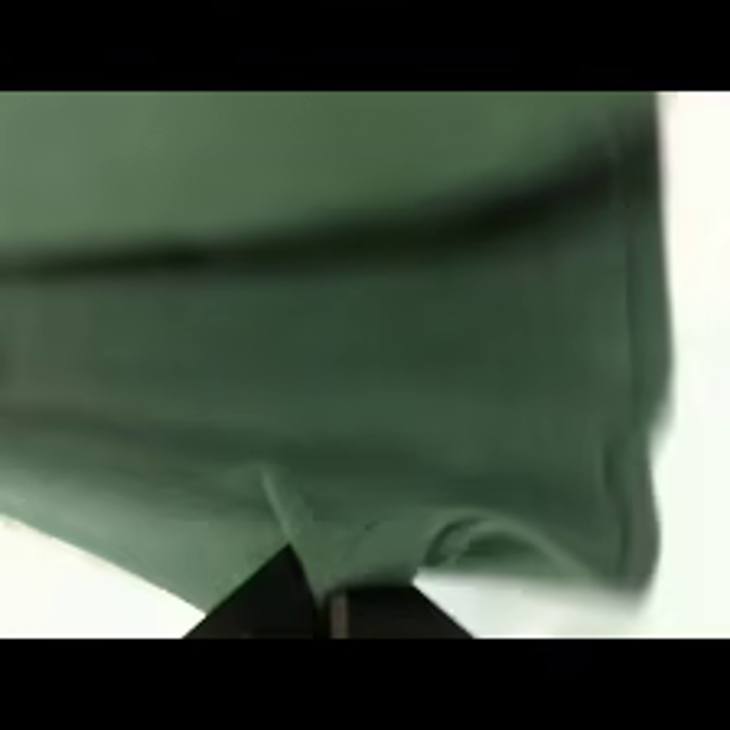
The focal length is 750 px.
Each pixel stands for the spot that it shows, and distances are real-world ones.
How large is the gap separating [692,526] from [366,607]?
0.116 meters

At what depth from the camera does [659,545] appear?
0.712ft

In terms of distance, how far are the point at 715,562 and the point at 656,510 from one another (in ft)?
0.065

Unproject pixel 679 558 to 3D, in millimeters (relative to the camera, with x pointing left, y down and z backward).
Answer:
(-104, 44, -215)

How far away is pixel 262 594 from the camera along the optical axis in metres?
0.148

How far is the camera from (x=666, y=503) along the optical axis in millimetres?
213

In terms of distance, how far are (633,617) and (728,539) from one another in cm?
3.9

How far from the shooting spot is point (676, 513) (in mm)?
212

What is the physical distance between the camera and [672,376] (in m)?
0.203

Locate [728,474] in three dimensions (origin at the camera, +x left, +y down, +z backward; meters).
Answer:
(-0.110, 0.018, -0.200)

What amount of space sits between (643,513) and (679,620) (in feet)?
0.110

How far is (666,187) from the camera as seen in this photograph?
191mm

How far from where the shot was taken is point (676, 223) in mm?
192

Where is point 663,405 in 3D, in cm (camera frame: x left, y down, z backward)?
(-9.6, 0.0, -20.7)

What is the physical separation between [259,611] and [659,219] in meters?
0.145

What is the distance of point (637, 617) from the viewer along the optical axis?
8.97 inches

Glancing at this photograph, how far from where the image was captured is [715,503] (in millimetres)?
204

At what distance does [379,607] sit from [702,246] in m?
0.124
